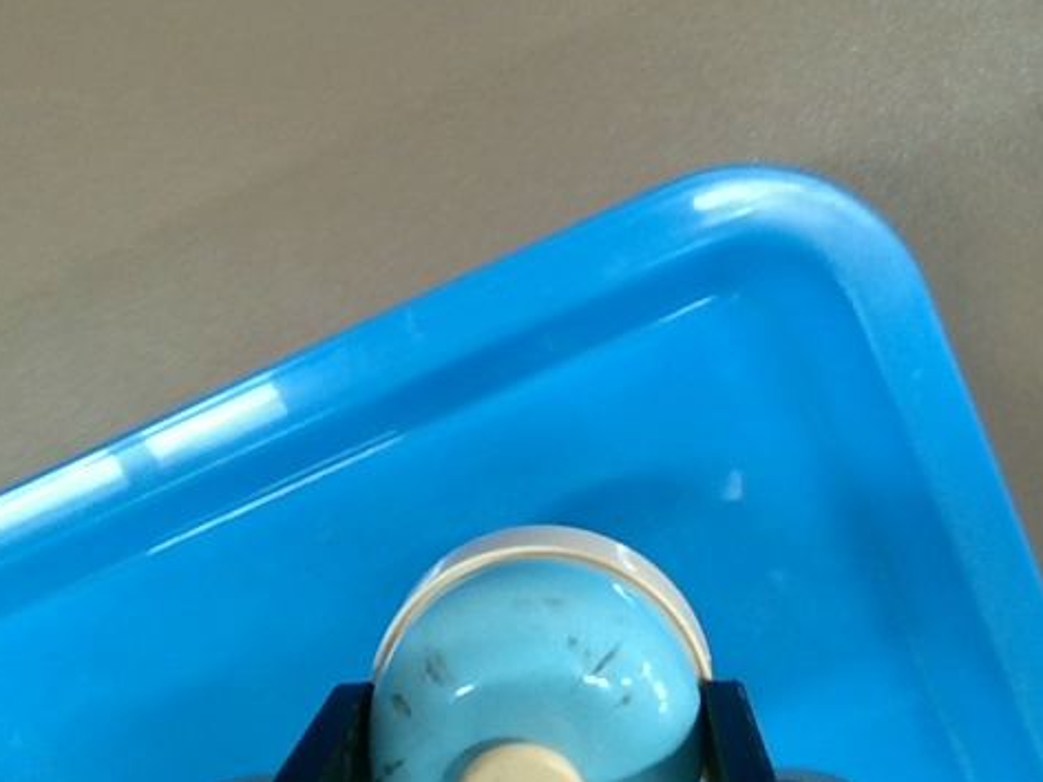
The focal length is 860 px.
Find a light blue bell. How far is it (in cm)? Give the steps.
Position in the image: (540, 725)
Edges: (372, 714), (699, 727)
Apparent size = sqrt((699 - 372)^2 + (727 - 714)^2) = 327 px
Actual size ≈ 5.3 cm
Depth = focal length * actual size / apparent size = 860 * 5.3 / 327 = 13.9 cm
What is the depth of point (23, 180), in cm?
19.4
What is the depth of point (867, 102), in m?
0.19
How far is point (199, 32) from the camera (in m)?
0.19
